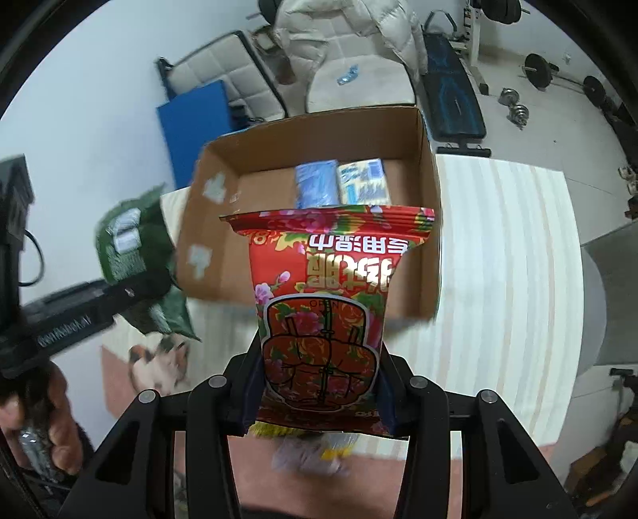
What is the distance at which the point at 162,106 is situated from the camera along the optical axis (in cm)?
63.5

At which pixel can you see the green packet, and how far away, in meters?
(132, 248), 0.128 meters

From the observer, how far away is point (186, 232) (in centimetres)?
31.5

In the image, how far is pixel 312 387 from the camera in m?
0.090

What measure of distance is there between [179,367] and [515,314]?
525 mm

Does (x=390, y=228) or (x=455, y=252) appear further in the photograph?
(x=455, y=252)

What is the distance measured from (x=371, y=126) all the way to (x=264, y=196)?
0.194 meters

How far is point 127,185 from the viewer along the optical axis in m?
0.610

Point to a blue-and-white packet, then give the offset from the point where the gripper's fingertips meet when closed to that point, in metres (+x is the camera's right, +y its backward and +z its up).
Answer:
(365, 180), offset (0.053, -0.136, 0.139)

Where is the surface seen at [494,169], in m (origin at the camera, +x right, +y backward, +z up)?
(0.253, -0.265, 0.145)

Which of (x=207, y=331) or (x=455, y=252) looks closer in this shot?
(x=455, y=252)

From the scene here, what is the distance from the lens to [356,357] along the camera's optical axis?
8.4cm

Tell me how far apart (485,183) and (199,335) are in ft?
1.616

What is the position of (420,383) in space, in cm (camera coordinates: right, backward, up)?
(3.5, -7.3, -3.9)

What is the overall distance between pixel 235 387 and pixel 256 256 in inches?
1.80

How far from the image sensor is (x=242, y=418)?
0.063 metres

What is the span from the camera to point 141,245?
0.133 metres

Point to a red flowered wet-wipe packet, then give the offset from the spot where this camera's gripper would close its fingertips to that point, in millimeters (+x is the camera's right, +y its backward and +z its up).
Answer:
(327, 304), offset (2, 48, 25)

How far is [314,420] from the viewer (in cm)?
9.6

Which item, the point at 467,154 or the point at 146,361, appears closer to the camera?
the point at 146,361

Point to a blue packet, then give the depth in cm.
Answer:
[317,184], 29.6 cm
